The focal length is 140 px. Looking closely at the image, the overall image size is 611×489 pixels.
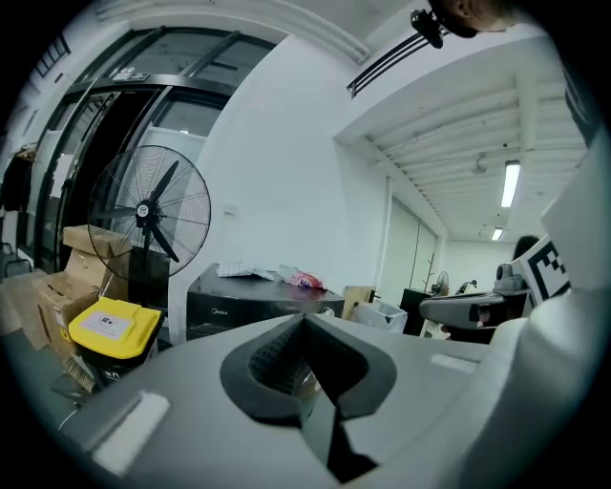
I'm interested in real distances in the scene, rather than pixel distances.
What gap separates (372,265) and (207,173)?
2112 millimetres

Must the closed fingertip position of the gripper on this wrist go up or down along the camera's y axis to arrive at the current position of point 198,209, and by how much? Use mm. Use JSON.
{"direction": "up", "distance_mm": 265}

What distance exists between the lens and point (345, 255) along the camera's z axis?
63.11 inches

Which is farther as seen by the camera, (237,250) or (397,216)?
(397,216)

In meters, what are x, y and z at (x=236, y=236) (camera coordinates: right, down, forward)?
(-0.539, -0.063, 1.059)

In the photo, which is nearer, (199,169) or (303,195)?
(199,169)

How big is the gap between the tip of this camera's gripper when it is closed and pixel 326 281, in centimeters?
142.9

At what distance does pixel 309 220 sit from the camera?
4.462 ft

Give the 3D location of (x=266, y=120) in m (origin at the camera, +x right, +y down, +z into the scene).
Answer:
(-0.363, -1.164, 1.086)

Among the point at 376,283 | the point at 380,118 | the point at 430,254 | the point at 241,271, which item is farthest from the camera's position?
the point at 430,254

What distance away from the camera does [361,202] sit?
170.4 cm

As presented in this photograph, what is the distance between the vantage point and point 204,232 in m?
0.765

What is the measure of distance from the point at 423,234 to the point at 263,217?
399.7cm

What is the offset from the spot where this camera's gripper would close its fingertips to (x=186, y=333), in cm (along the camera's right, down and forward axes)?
(-37.4, 22.3, 21.7)

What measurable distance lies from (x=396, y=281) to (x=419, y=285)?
153.0 cm

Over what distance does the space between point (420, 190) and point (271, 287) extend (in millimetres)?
3326

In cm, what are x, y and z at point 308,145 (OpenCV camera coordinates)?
(3.4, -101.3, 130.7)

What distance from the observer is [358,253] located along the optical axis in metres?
1.713

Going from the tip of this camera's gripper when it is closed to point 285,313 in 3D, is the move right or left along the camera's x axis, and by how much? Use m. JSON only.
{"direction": "left", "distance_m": 0.073}

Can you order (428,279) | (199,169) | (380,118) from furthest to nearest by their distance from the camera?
1. (428,279)
2. (380,118)
3. (199,169)

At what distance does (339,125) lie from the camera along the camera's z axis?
1384 millimetres

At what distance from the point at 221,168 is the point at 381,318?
203.1 cm

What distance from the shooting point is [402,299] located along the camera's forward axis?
1.782 metres

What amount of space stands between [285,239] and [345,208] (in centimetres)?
78.1

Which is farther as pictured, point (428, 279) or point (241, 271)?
point (428, 279)

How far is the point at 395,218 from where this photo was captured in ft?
7.882

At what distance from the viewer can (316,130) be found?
133.7 cm
